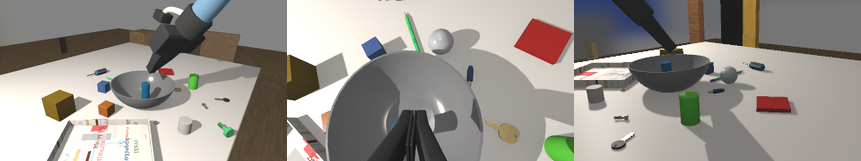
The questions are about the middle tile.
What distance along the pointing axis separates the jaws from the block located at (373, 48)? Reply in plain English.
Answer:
Looks like 13.6 cm.
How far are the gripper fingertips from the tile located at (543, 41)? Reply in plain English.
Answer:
The gap is 24.2 cm.
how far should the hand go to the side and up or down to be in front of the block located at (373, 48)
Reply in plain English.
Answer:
Move the gripper 8.1 cm to the left and 4.4 cm up.
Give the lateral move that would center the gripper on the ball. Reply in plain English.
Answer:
Approximately 3.3 cm to the right.
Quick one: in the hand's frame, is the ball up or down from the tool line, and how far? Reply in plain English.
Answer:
I'd say 5.8 cm up.
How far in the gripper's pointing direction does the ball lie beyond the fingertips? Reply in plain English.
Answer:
11.5 cm forward.
